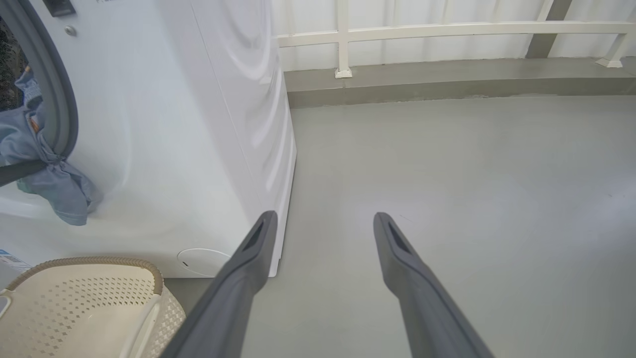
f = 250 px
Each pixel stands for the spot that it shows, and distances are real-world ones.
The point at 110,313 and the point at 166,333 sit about 22.5 centimetres from each other.
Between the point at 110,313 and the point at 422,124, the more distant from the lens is the point at 422,124.
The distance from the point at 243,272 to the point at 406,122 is 83.8 centimetres.
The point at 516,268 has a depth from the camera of 42.9 centimetres.
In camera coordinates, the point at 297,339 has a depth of 39.1 centimetres.
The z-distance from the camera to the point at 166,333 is 33.4 centimetres.
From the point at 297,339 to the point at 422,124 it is 71.0 centimetres.
